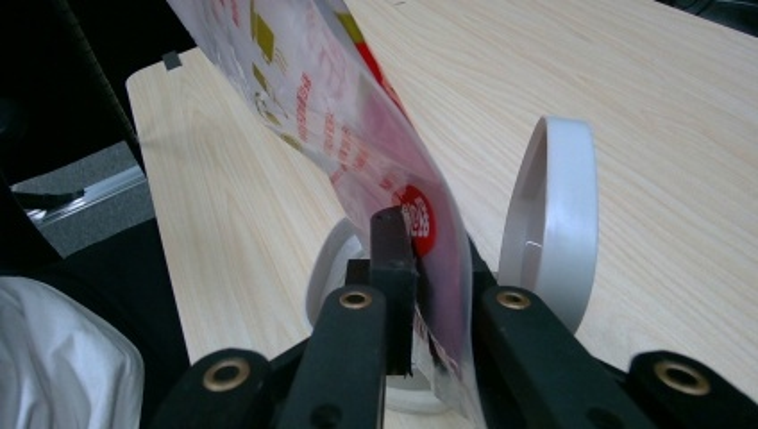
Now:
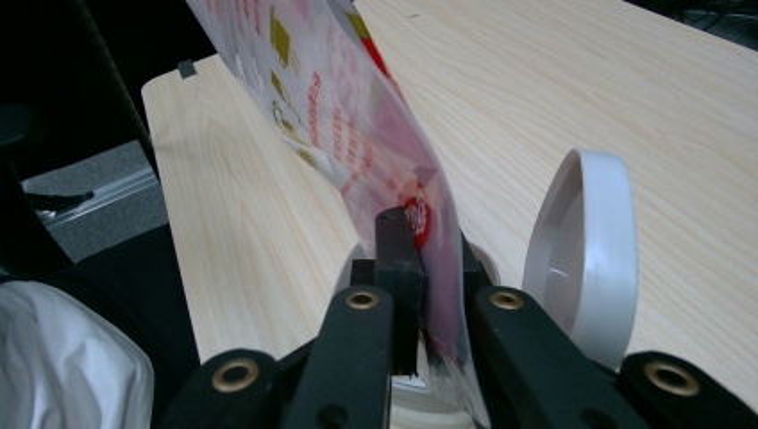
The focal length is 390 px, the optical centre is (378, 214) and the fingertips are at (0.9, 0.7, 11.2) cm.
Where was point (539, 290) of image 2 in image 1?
[517, 264]
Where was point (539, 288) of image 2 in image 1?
[516, 262]
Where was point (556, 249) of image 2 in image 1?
[532, 221]
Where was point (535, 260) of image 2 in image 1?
[512, 234]
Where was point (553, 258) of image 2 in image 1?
[529, 231]
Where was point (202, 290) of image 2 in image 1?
[189, 280]
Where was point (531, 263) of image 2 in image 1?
[509, 238]
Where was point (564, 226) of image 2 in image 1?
[538, 198]
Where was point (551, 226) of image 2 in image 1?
[527, 199]
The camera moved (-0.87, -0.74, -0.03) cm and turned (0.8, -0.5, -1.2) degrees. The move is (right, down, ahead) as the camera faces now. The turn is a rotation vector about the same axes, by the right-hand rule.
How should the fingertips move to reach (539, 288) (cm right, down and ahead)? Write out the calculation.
Match in image 1: (516, 262)
Lens distortion: small
With the camera's turn undone = (516, 262) rotated by (-0.8, 0.5, 1.2) degrees = (519, 271)
Disparity in x = 519 - 539 = -20 px
Pixels from centre = 519 - 378 = 141 px
Depth = (focal length * move right - pixels from centre * move ahead) / disparity = (390 * (-0.87) - 141 * (-0.03)) / (-20) = (-339.3 - (-4.23)) / (-20) = -335.07 / (-20) = 16.8 cm
Right of the camera = (x - centre x) * depth / focal length = (539 - 378) * 16.8 / 390 = 6.9 cm
Down from the camera = (y - centre y) * depth / focal length = (288 - 214) * 16.8 / 390 = 3.2 cm
Offset = (right, down, depth) - fingertips = (6.9, 3.2, 16.8) - (0.9, 0.7, 11.2) = (6.0, 2.5, 5.6) cm
Would the fingertips close on that exact spot? no
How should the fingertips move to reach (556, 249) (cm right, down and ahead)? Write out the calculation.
Match in image 1: (532, 221)
Lens distortion: small
With the camera's turn undone = (532, 221) rotated by (-0.8, 0.5, 1.2) degrees = (536, 230)
Disparity in x = 536 - 556 = -20 px
Pixels from centre = 536 - 378 = 158 px
Depth = (focal length * move right - pixels from centre * move ahead) / disparity = (390 * (-0.87) - 158 * (-0.03)) / (-20) = (-339.3 - (-4.74)) / (-20) = -334.56 / (-20) = 16.7 cm
Right of the camera = (x - centre x) * depth / focal length = (556 - 378) * 16.7 / 390 = 7.6 cm
Down from the camera = (y - centre y) * depth / focal length = (249 - 214) * 16.7 / 390 = 1.5 cm
Offset = (right, down, depth) - fingertips = (7.6, 1.5, 16.7) - (0.9, 0.7, 11.2) = (6.7, 0.8, 5.5) cm
Would the fingertips close on that exact spot? no
